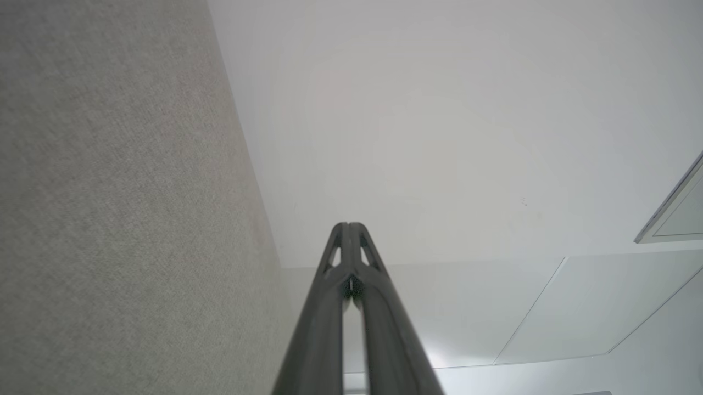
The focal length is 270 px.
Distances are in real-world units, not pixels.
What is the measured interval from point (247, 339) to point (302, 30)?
521 mm

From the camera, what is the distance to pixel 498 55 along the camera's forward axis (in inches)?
19.11

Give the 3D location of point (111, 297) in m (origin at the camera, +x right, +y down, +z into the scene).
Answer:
(-0.151, 0.069, 0.165)

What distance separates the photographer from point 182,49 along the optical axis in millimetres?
255

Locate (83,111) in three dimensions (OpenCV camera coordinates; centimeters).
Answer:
(-15.6, -4.4, 15.2)

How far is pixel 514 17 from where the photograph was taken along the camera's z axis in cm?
45.0

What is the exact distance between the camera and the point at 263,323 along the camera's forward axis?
447mm

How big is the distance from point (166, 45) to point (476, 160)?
58.5 cm

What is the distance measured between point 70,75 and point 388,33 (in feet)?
1.526

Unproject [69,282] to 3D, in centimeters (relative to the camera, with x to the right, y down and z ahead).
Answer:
(-15.2, 5.2, 13.9)

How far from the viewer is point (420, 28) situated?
478 mm

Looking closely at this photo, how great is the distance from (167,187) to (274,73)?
1.311 ft

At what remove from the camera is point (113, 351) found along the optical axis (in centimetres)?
16.5

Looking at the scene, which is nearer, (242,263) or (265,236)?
(242,263)

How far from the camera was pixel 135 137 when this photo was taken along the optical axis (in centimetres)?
19.2

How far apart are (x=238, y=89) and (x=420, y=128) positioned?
0.389m

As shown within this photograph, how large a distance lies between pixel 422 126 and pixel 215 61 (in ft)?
1.322

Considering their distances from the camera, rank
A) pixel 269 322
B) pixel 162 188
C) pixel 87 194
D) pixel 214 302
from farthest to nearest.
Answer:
1. pixel 269 322
2. pixel 214 302
3. pixel 162 188
4. pixel 87 194

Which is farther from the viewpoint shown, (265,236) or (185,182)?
(265,236)

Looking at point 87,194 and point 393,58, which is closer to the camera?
point 87,194

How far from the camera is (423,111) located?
558 mm

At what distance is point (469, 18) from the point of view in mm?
458

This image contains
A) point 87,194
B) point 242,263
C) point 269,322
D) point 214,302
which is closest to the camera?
point 87,194
